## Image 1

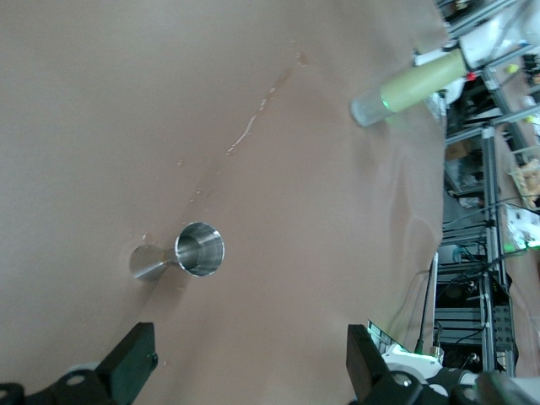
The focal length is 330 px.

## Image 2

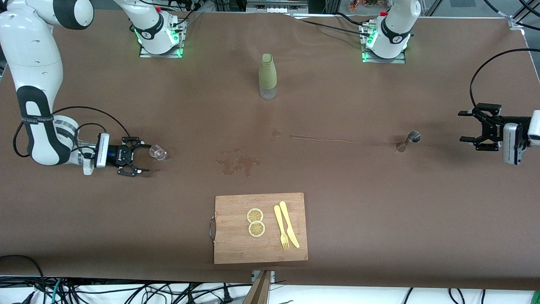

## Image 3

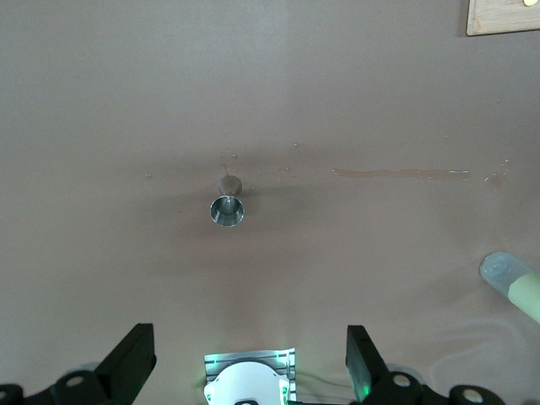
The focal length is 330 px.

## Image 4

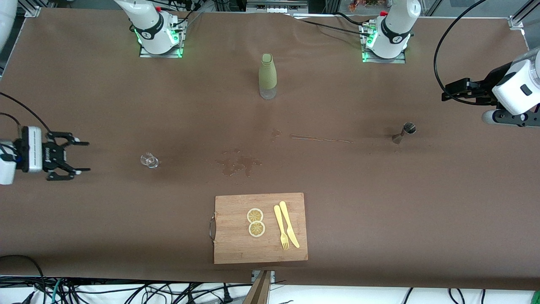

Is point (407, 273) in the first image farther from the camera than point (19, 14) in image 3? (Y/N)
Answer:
Y
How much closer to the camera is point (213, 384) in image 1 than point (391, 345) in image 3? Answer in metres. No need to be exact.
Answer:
0.35 m
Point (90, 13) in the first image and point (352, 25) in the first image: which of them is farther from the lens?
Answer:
point (352, 25) in the first image
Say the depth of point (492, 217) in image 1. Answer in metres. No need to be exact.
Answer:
1.51 m
